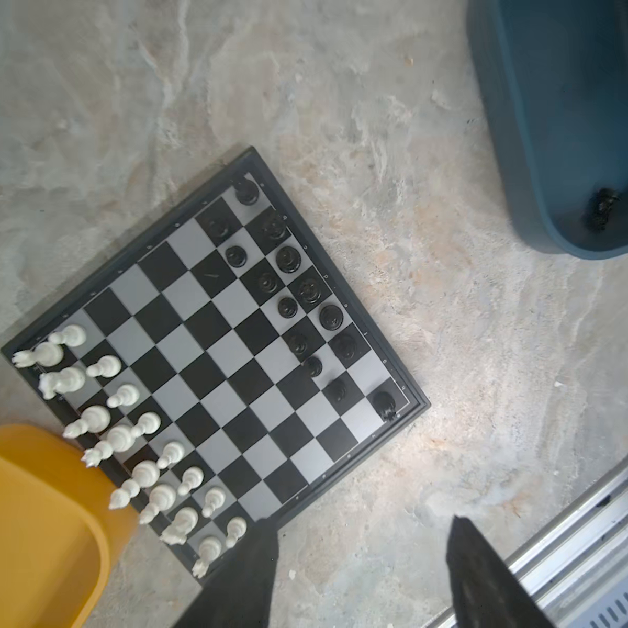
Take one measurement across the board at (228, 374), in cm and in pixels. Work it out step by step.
Physical size: about 24.6 cm
Opposite edges: (125, 247), (323, 492)
Apparent size = sqrt((323 - 125)^2 + (492 - 247)^2) = 315 px
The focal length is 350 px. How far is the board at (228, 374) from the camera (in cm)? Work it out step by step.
Depth = focal length * physical size / apparent size = 350 * 24.6 / 315 = 27.3 cm
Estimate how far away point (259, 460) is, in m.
0.30
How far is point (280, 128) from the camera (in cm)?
29.6
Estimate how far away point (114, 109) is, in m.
0.29
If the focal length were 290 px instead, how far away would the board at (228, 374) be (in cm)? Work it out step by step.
Depth = focal length * physical size / apparent size = 290 * 24.6 / 315 = 22.6 cm
